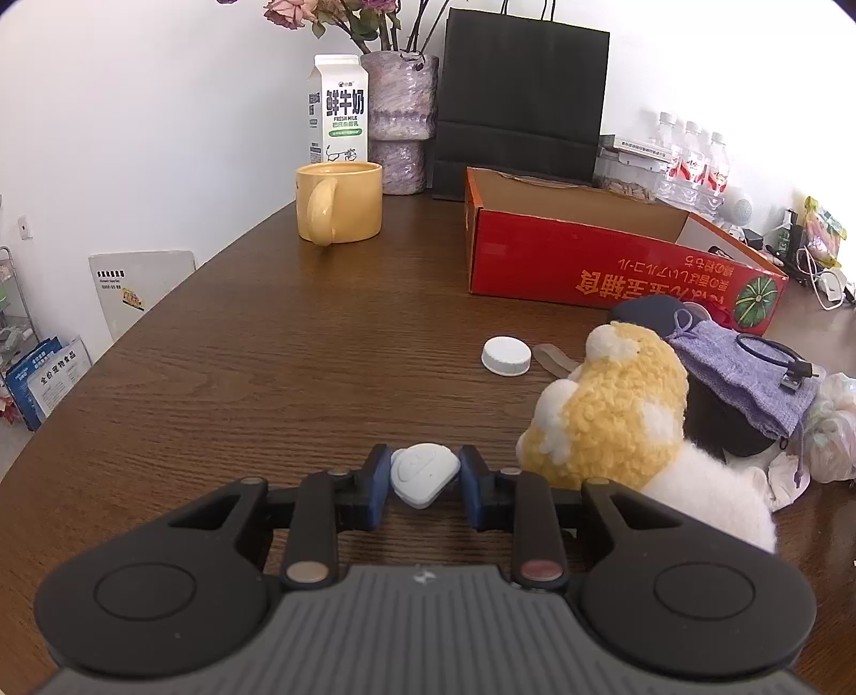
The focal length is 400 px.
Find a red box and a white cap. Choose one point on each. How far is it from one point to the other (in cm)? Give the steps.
Red box: at (539, 240), depth: about 28.2 cm
White cap: at (506, 355), depth: about 23.2 cm
Offset across the image: about 9.4 cm
Depth offset = 28.2 - 23.2 = 5.0 cm
Straight-line distance = sqrt(offset across the image^2 + depth offset^2) = sqrt(9.4^2 + 5.0^2) = 10.6 cm
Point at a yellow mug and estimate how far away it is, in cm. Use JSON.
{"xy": [340, 196], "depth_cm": 37.0}
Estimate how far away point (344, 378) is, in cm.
22.3
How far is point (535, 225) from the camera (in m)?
0.275
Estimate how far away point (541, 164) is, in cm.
55.7
